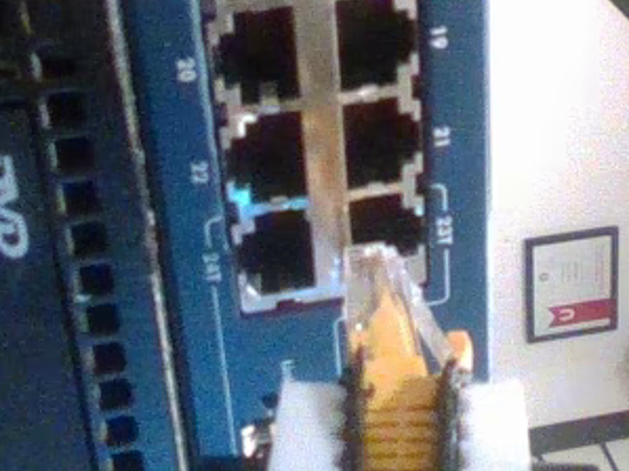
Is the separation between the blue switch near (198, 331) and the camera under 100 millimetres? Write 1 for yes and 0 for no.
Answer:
0
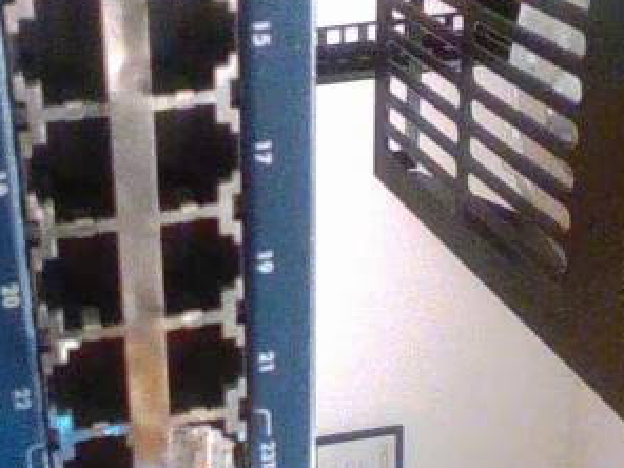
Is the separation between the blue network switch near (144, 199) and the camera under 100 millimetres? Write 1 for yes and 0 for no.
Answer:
0
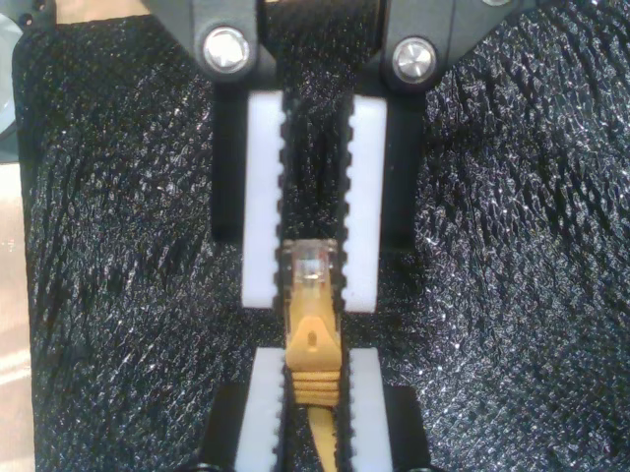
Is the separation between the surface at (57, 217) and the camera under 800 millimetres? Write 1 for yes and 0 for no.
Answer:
1
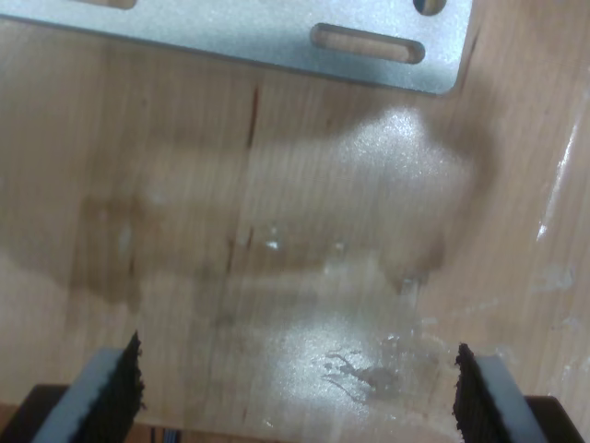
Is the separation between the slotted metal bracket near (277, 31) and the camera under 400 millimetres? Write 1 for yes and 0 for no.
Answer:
1
